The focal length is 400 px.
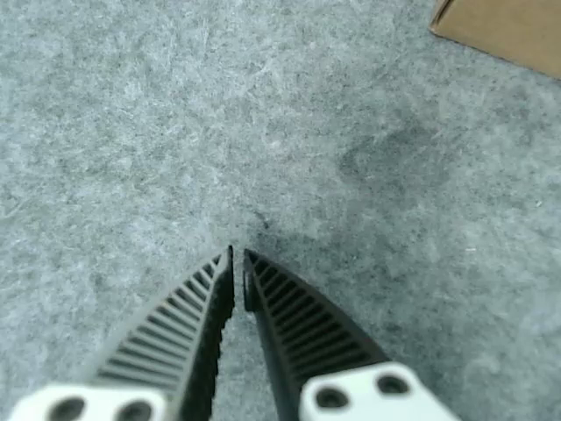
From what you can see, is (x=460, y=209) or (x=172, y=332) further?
(x=460, y=209)

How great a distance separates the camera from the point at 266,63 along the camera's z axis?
6.89 inches

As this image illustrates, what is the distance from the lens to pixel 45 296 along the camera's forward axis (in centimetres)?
17.0

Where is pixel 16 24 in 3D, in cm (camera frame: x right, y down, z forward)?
(-11.4, -8.3, 17.8)

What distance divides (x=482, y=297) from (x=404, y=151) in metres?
0.068

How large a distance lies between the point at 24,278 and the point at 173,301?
102 mm

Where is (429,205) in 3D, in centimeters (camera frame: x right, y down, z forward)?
(6.6, -0.2, 16.6)

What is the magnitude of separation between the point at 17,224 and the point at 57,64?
7.2cm

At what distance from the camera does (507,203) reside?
0.545 feet

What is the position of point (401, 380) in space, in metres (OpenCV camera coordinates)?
(0.025, 0.033, 0.078)

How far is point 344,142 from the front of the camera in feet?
0.561

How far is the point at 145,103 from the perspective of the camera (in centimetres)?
17.5

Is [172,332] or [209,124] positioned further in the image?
[209,124]

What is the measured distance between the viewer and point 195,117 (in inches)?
6.85

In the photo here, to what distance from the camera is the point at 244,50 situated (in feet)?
0.576

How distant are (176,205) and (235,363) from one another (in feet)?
0.232

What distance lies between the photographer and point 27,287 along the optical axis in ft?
0.561

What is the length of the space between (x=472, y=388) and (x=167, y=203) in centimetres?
14.4

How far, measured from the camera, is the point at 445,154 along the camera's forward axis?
0.168 meters

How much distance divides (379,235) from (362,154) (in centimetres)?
3.5
